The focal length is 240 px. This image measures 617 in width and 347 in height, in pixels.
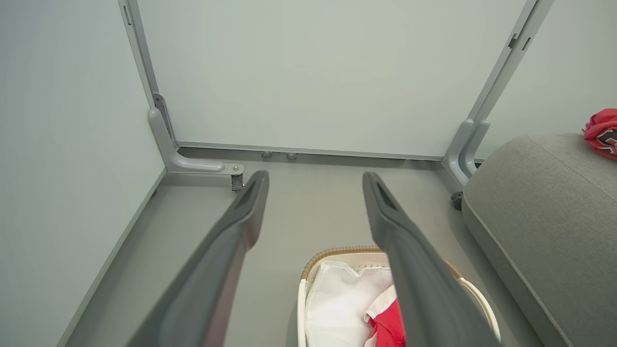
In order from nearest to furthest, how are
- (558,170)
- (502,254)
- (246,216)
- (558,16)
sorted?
(246,216)
(558,170)
(502,254)
(558,16)

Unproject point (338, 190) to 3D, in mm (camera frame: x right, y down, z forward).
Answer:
(104, 26, 838)

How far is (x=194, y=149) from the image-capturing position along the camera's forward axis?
0.88m

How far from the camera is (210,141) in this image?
2.708 ft

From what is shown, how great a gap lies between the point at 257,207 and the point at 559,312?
0.63 meters

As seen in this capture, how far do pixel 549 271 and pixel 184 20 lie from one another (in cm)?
101.2

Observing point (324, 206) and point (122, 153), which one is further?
point (324, 206)

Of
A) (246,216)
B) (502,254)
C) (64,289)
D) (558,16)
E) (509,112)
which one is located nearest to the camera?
(246,216)

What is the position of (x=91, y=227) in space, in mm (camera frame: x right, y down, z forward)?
(-404, 83, 417)

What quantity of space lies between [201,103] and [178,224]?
0.38m

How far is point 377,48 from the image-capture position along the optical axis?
0.66m

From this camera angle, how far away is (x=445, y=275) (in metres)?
0.07

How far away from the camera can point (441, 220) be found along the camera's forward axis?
2.537 feet

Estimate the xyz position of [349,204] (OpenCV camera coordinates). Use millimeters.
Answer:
(136, 72, 791)

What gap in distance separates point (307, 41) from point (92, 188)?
607 millimetres

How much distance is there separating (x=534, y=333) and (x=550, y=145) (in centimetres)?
43.7

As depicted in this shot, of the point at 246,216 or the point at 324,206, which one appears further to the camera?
the point at 324,206

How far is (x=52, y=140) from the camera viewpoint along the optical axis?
331 millimetres

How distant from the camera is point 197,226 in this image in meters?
0.67

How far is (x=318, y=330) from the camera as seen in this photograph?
0.43m

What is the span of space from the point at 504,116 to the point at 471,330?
3.440 feet

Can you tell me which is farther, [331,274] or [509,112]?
[509,112]

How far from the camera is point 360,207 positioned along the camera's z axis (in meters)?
0.79
